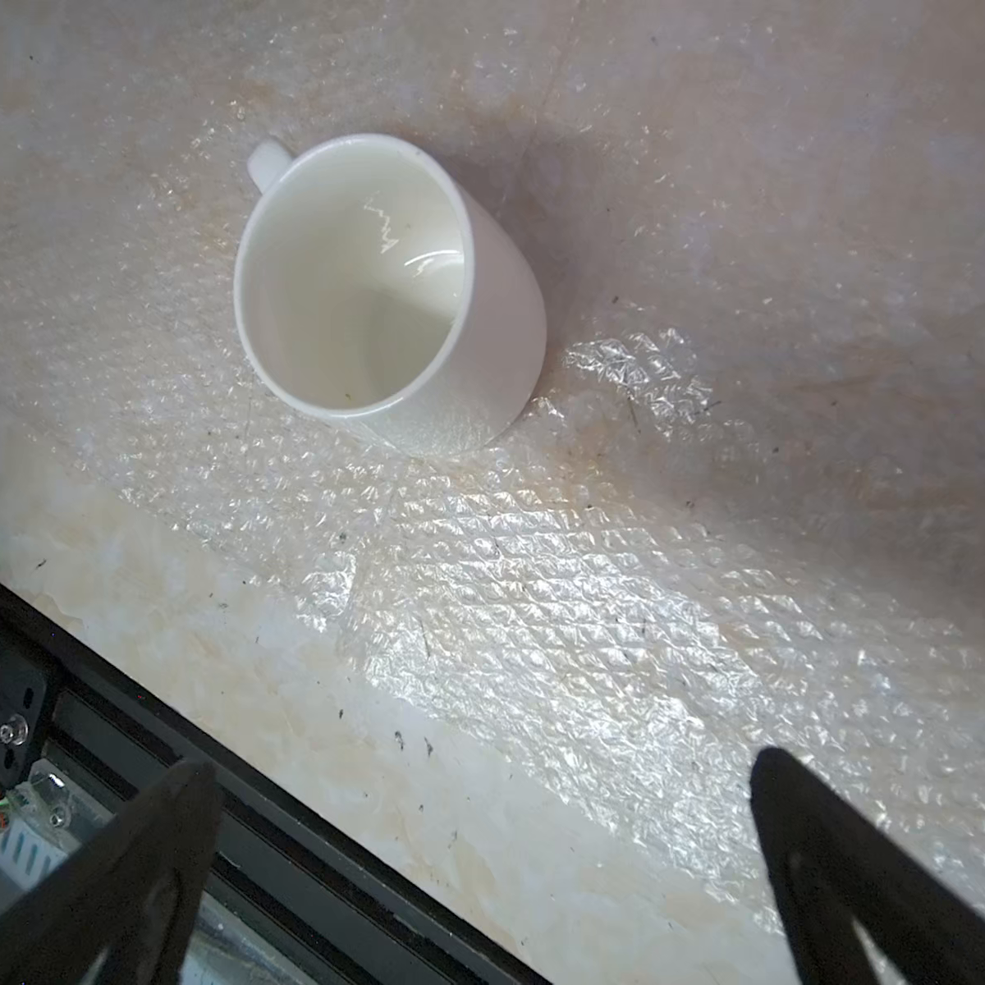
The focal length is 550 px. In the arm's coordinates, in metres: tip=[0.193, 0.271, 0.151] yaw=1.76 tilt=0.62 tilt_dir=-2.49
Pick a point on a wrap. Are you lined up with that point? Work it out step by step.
Wrap: pixel (652, 614)
Going straight down, the gripper lands at: (591, 638)
Error right in the picture ≈ 0.024 m
Error up in the picture ≈ 0.011 m
Picture right, in the arm's axes = (cos(yaw), sin(yaw)) = (cos(1.76), sin(1.76)) = (-0.188, 0.982)
Picture up, in the arm's axes = (-sin(yaw), cos(yaw)) = (-0.982, -0.188)
Move = error right * picture right + error up * picture up = 0.024 * (-0.188, 0.982) + 0.011 * (-0.982, -0.188) = (-0.015, 0.021) m
New position = tip + move = (0.193, 0.271) + (-0.015, 0.021) = (0.178, 0.292) m
Distance to move = sqrt((-0.015)^2 + 0.021^2) = 0.026 m
Lined up (within 0.02 m)? 0.026 >= 0.02, so no
